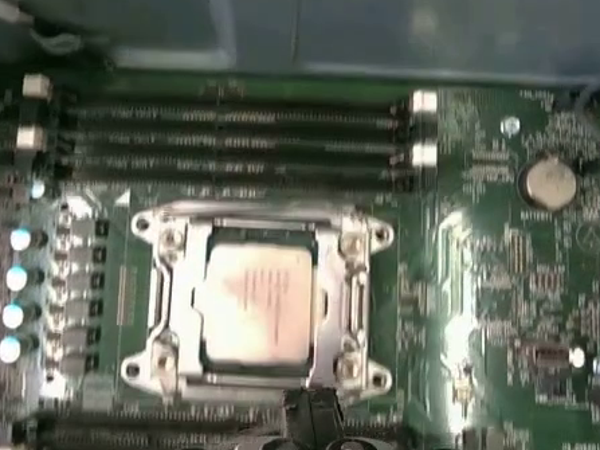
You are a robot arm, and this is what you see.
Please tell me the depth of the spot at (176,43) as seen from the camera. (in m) Measured from the camera, the spot at (176,43) is 0.198 meters away.
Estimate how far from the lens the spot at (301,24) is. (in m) Looking through the camera, the spot at (301,24) is about 0.174 meters away.
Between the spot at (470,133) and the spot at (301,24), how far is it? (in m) The straight-line distance between the spot at (301,24) and the spot at (470,133) is 0.087 meters.
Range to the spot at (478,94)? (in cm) The camera is separated from the spot at (478,94) by 22.0 centimeters.
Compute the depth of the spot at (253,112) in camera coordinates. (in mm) The spot at (253,112) appears at a camera distance of 212 millimeters.
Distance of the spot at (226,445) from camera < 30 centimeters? yes
